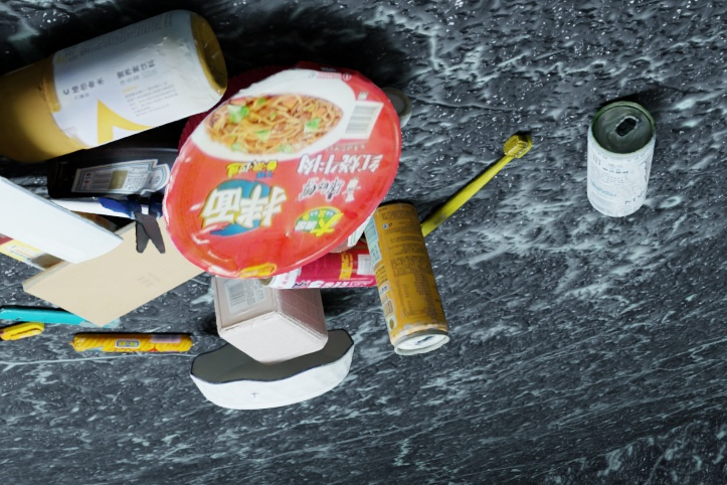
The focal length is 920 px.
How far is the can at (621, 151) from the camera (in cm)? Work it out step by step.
Opposite edges: (623, 100), (618, 216)
True span across the view ≈ 11.1 cm
Apparent span = √((623 - 618)² + (216 - 100)²) = 116 px
Distance from the camera = focal length × true span / apparent span = 920 × 11.1 / 116 = 88.0 cm
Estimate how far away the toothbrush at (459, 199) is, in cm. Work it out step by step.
Opposite edges: (420, 226), (530, 134)
True span across the view ≈ 14.3 cm
Apparent span = √((530 - 420)² + (226 - 134)²) = 143 px
Distance from the camera = focal length × true span / apparent span = 920 × 14.3 / 143 = 92.0 cm
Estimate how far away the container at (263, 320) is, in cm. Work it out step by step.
Opposite edges: (216, 319), (325, 319)
True span across the view ≈ 12.1 cm
Apparent span = 325 - 216 = 109 px
Distance from the camera = focal length × true span / apparent span = 920 × 12.1 / 109 = 102.1 cm
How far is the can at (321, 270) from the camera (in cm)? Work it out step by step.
Opposite edges: (266, 285), (366, 244)
True span across the view ≈ 11.4 cm
Apparent span = √((366 - 266)² + (285 - 244)²) = 108 px
Distance from the camera = focal length × true span / apparent span = 920 × 11.4 / 108 = 97.1 cm
